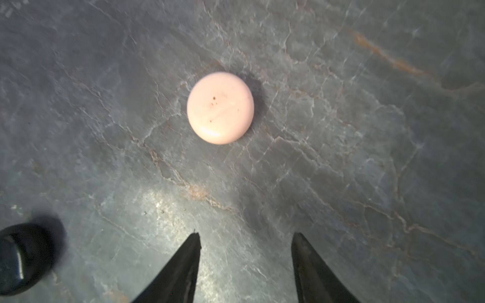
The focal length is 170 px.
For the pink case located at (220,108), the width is 1.9 inches.
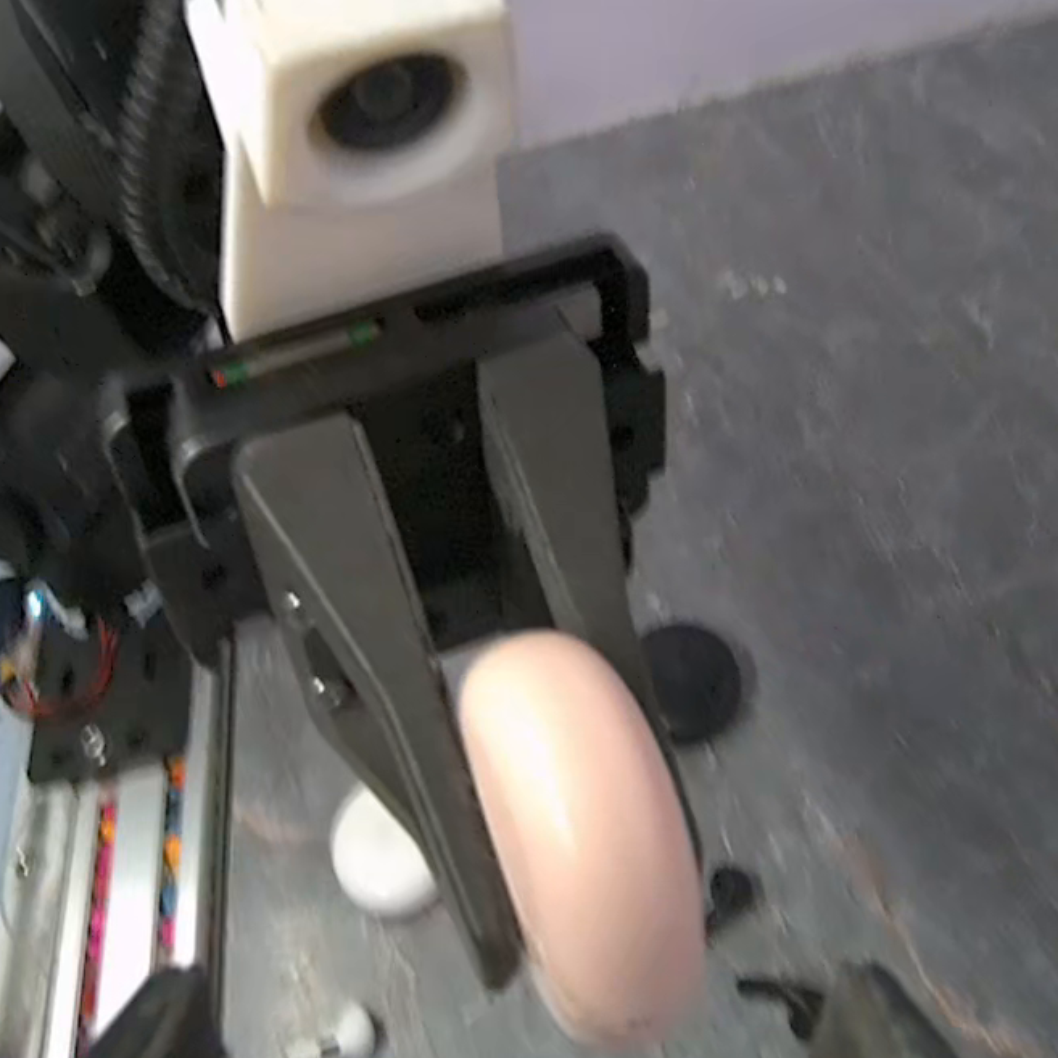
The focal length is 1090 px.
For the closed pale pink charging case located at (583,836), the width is 0.9 inches.
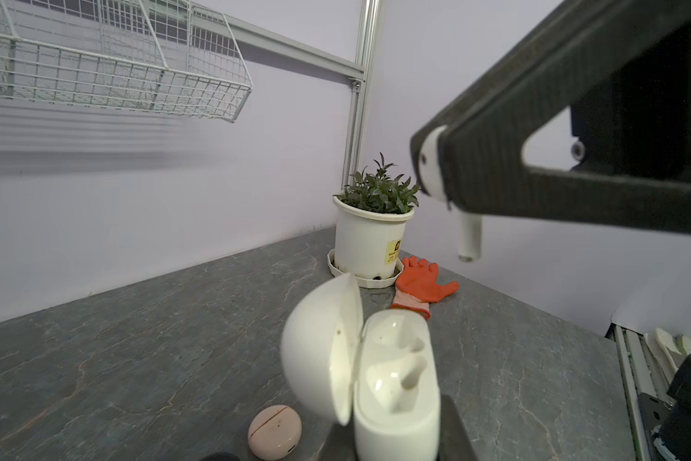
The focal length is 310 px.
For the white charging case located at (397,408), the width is 1.3 inches.
